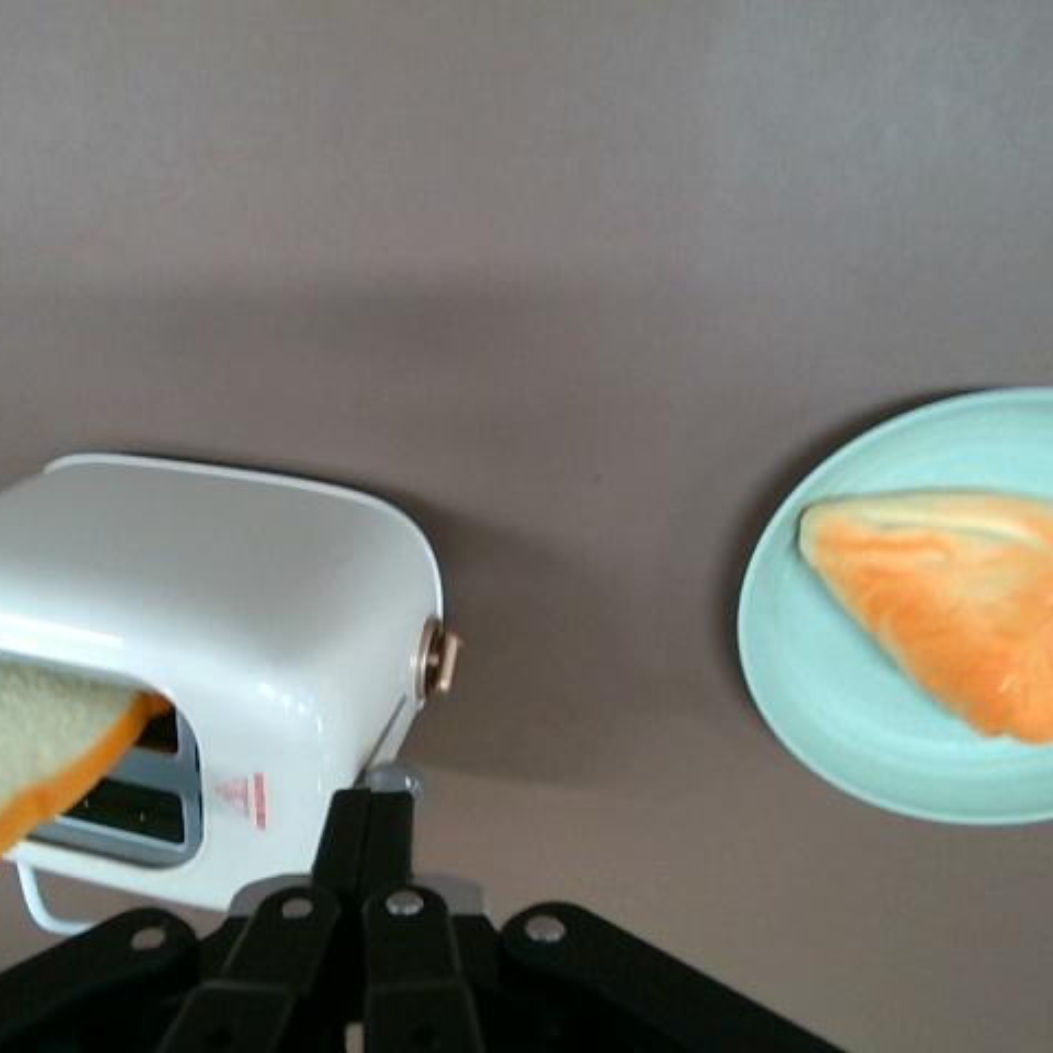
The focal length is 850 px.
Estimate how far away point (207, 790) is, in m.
0.30
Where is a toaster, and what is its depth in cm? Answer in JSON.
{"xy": [270, 602], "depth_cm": 30.6}
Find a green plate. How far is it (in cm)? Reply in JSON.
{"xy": [834, 700], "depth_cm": 38.9}
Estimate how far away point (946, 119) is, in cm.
31.0
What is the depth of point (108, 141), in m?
0.39
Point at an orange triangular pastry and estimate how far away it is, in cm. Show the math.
Position in the image: (981, 591)
Opposite edges: (936, 695), (965, 491)
Size in pixels = sqrt((965 - 936)**2 + (695 - 491)**2) = 206 px
True size ~ 8.6 cm
Depth = focal length * true size / size in pixels = 850 * 8.6 / 206 = 35.5 cm
